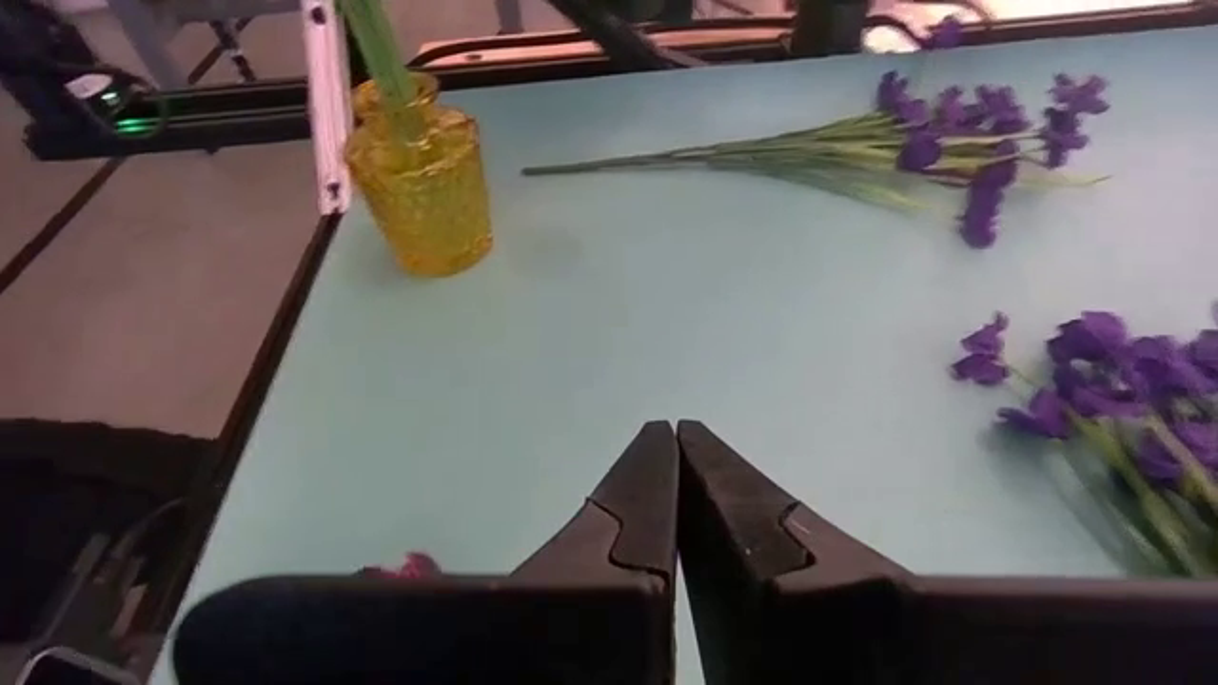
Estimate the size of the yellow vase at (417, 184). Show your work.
Actual span ≈ 9.2 cm
Edges: (405, 106), (431, 274)
Span in the image = √((431 - 405)² + (274 - 106)²) = 170 px
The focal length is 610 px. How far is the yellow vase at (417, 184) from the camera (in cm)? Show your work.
Depth = focal length × actual span / span in the image = 610 × 9.2 / 170 = 33.0 cm
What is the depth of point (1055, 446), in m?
0.259
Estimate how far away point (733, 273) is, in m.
0.347
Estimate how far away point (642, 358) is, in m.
0.309
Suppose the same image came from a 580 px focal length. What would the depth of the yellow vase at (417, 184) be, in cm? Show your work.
Depth = focal length × actual span / span in the image = 580 × 9.2 / 170 = 31.4 cm
